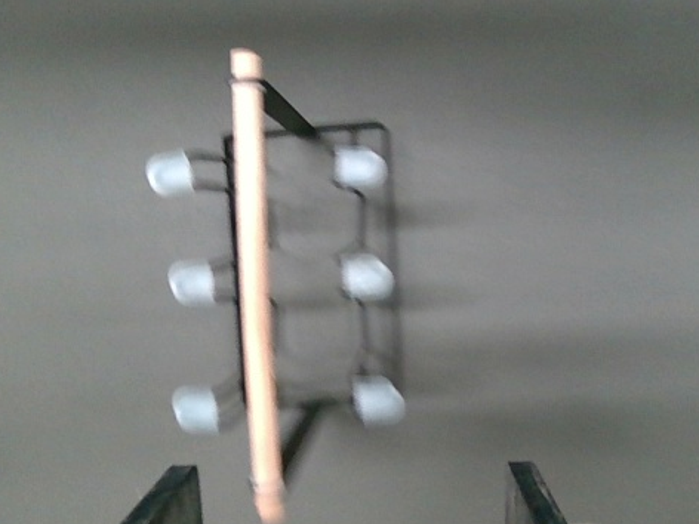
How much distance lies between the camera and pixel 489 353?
465 mm

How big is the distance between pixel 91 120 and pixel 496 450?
1.426 feet

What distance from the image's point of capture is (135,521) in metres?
0.125

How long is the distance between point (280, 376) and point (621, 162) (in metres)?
0.330

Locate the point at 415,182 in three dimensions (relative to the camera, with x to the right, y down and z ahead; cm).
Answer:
(5.4, -6.4, 46.8)

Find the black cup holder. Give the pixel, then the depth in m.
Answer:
[301, 283], 0.480 m

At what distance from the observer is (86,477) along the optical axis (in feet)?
1.651

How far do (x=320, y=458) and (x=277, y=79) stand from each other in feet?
1.037

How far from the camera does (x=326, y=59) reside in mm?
473

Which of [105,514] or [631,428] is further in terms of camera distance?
[105,514]

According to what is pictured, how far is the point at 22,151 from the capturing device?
0.500 m

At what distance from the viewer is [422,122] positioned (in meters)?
0.466

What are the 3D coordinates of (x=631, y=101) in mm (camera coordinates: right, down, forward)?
(226, -129, 449)

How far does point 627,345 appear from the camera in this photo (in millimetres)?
454

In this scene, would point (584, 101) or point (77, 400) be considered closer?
point (584, 101)

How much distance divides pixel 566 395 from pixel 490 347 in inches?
2.97

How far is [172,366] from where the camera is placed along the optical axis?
493mm
